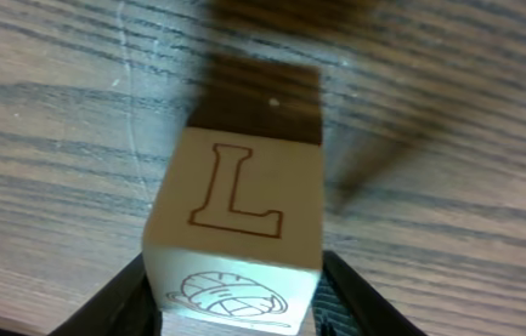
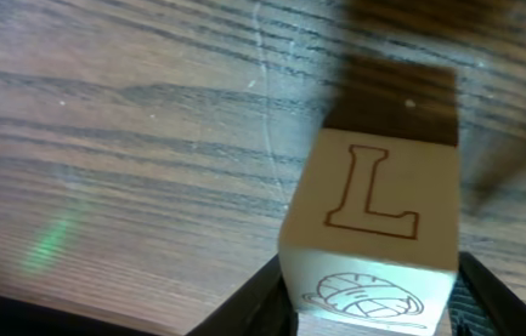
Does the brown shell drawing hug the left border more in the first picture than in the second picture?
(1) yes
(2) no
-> 1
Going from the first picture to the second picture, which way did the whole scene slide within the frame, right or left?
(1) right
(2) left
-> 1
